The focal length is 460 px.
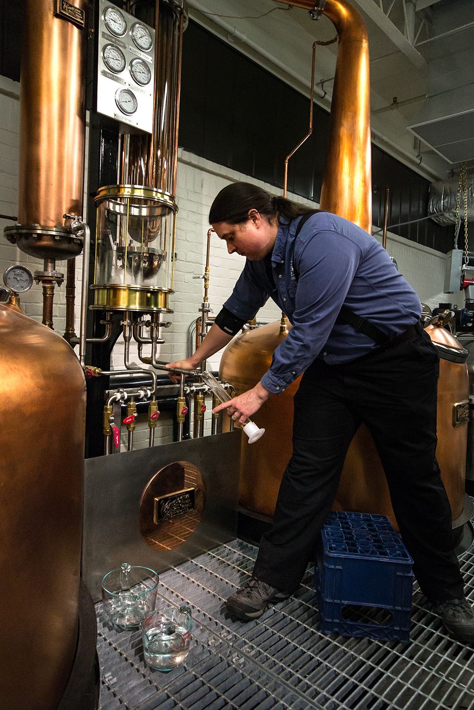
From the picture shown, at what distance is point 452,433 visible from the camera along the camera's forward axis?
2.13m

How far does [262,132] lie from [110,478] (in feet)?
11.1

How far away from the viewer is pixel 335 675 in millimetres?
1370

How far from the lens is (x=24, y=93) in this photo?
6.07ft

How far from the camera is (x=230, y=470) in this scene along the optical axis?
2.14m

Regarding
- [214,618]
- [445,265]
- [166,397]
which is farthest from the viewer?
[445,265]

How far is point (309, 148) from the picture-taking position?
4.54 m

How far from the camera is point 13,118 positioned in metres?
2.42

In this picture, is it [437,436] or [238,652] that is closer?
[238,652]

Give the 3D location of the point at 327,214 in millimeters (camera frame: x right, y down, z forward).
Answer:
(308, -480, 1585)

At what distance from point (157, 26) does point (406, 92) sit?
4.26 meters

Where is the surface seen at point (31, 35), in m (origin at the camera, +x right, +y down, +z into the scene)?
(-0.81, -1.27, 1.84)

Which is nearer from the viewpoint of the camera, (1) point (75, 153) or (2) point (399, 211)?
(1) point (75, 153)

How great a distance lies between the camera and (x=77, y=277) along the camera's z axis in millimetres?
2754

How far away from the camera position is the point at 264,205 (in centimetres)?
164

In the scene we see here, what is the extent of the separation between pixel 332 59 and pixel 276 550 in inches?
196

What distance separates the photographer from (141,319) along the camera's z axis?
2.12m

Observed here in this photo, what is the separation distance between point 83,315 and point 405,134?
238 inches

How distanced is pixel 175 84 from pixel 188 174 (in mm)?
1115

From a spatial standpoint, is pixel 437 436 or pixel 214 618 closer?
pixel 214 618

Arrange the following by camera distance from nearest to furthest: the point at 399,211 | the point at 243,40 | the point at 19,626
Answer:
the point at 19,626 < the point at 243,40 < the point at 399,211

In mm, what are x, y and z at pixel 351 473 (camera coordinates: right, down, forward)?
(486, 504, 1970)

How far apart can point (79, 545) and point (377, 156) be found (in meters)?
5.90
